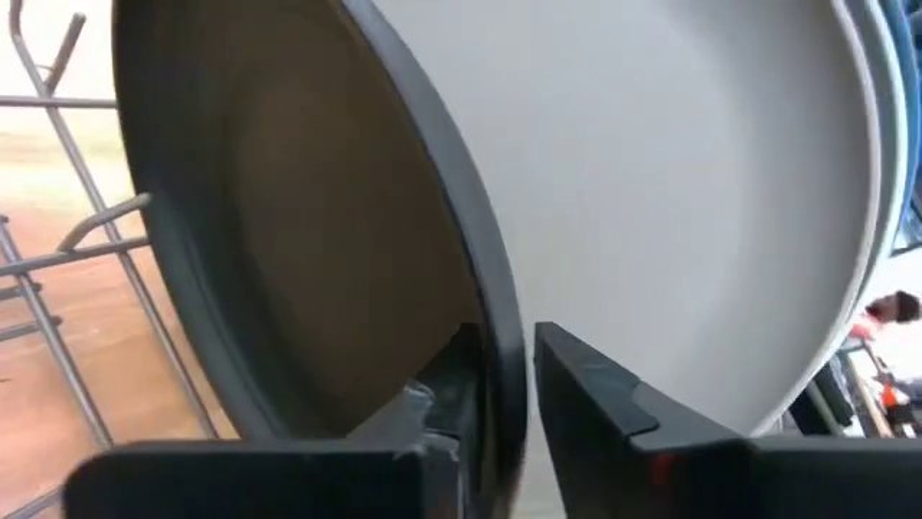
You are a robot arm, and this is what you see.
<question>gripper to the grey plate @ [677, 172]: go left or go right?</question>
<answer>The answer is right.</answer>
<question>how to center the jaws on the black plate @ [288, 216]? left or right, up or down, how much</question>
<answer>Slide 7.0cm to the left and 1.6cm up.</answer>
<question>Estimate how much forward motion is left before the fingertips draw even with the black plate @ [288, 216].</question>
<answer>The black plate @ [288, 216]: 5.7cm.</answer>
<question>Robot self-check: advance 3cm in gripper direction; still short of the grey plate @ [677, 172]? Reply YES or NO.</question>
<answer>YES</answer>
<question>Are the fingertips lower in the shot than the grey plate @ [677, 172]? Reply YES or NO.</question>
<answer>YES.</answer>
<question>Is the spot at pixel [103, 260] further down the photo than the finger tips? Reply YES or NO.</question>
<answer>NO.</answer>
